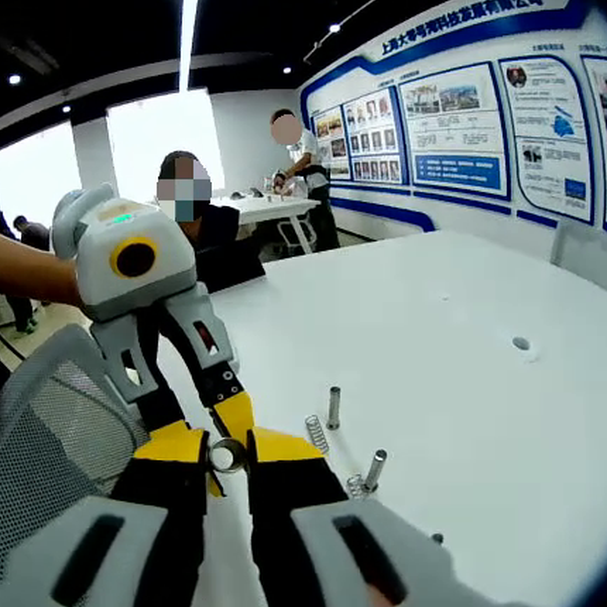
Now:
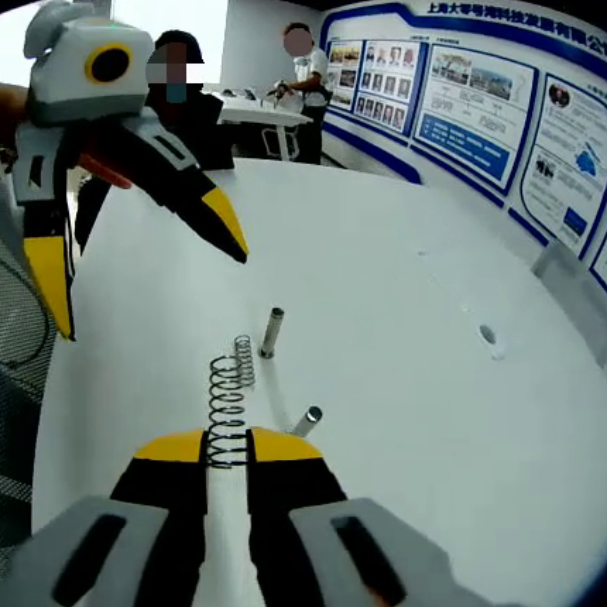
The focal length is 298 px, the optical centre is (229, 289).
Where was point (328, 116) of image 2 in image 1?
[332, 191]
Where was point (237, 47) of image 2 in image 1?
[231, 148]
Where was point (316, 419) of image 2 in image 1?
[383, 459]
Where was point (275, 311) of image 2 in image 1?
[333, 389]
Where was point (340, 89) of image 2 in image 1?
[335, 161]
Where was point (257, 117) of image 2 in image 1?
[270, 214]
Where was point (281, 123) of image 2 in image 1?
[293, 213]
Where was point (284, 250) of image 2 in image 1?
[328, 338]
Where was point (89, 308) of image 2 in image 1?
hidden
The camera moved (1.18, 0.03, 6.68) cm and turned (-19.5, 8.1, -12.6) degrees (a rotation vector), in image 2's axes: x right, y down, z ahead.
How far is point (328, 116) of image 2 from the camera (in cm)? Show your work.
Same point in image 1: (332, 191)
Lens distortion: too large to triangulate
Depth ≈ 369.4 cm
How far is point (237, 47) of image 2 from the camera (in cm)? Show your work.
Same point in image 1: (231, 148)
Lens distortion: too large to triangulate
Depth ≈ 339.9 cm
